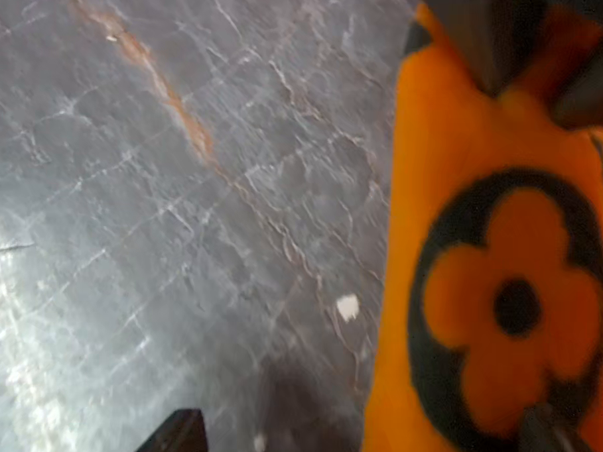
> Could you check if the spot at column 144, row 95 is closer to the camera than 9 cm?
no
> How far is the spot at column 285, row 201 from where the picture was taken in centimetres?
14.3 cm
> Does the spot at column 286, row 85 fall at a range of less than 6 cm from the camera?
no
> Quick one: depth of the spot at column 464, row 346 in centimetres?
9.8 cm
